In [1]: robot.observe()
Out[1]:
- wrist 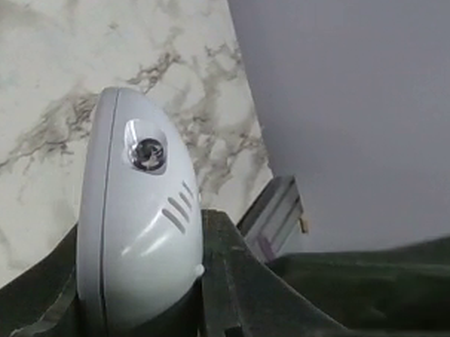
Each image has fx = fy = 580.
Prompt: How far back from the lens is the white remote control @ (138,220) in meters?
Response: 0.088 meters

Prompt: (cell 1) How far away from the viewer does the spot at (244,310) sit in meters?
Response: 0.085 meters

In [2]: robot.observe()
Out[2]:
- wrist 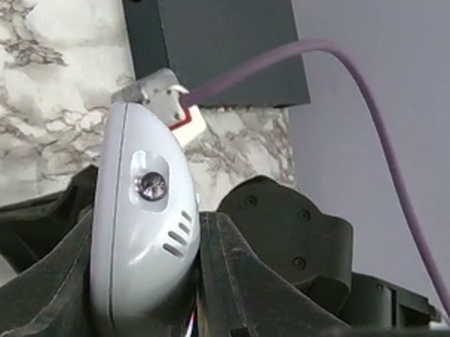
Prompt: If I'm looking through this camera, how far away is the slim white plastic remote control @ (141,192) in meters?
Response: 0.107 meters

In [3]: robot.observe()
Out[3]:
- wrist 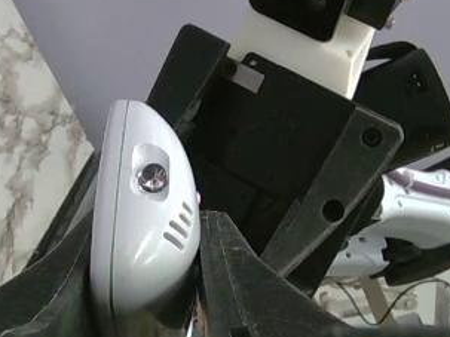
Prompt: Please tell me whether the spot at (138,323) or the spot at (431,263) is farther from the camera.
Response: the spot at (431,263)

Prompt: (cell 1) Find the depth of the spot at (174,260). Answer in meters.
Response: 0.090 meters

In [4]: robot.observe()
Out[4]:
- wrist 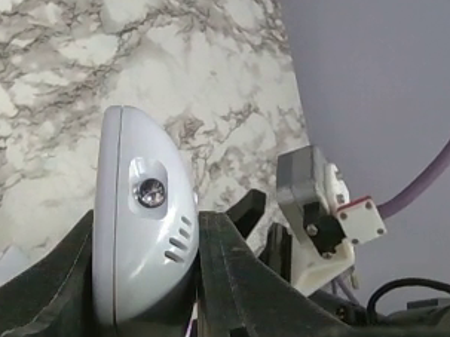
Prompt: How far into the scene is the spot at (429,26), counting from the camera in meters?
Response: 0.794 meters

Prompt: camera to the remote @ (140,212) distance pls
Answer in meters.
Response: 0.104 meters

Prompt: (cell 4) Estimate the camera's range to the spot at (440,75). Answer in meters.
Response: 0.803 meters

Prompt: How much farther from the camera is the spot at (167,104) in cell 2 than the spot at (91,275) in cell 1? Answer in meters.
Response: 0.221 meters

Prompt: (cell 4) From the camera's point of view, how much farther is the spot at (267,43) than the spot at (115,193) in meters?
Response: 0.684 meters

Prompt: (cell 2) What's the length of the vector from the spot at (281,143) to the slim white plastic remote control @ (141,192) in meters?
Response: 0.857 meters

